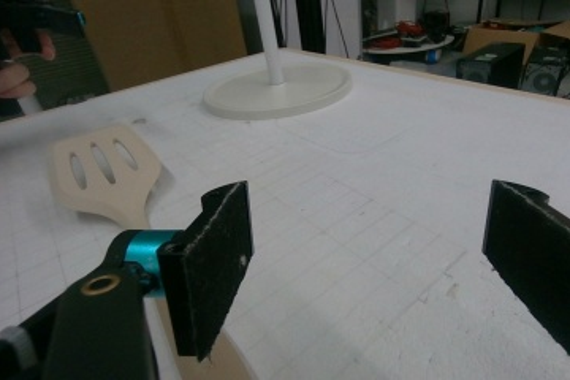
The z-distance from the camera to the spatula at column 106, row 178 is 0.288 m.
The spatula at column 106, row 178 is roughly 0.087 m across.
